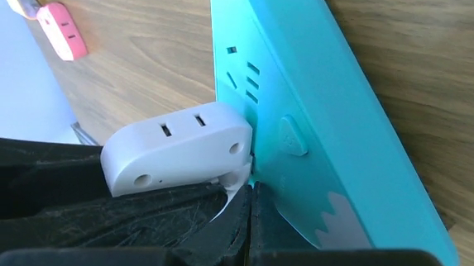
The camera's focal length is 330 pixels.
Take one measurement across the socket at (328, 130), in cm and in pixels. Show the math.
Real size ≈ 6.0 cm
Edges: (252, 170), (380, 104)
Size in pixels = √((380 - 252)² + (170 - 104)²) = 144 px
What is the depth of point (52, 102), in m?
0.620
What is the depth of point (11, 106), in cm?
57.4
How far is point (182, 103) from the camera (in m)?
0.256
